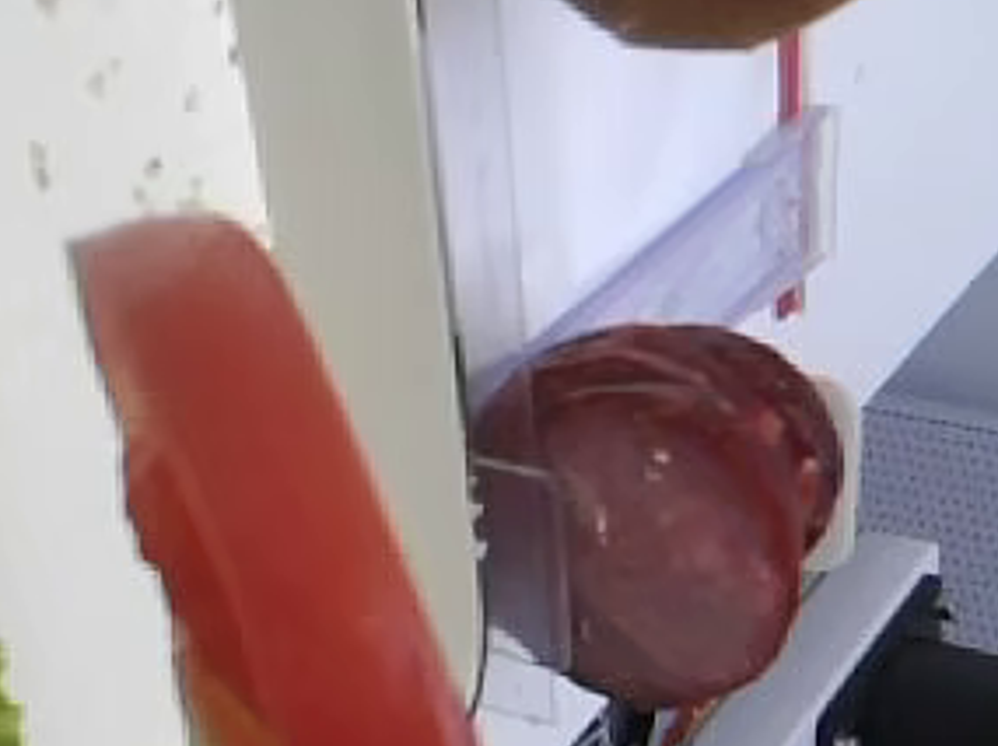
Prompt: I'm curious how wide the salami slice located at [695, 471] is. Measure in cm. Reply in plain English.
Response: The salami slice located at [695, 471] measures 5.0 cm across.

